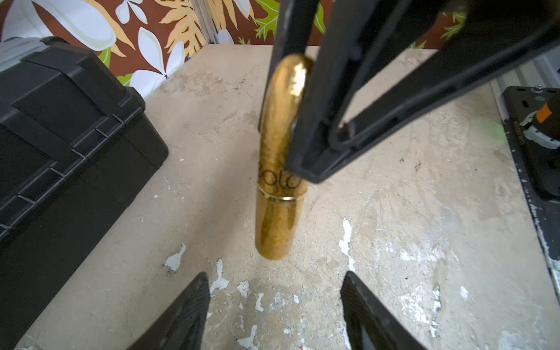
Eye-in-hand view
The distance from the fingertips to the lipstick at (277, 218) is 4.0 centimetres.
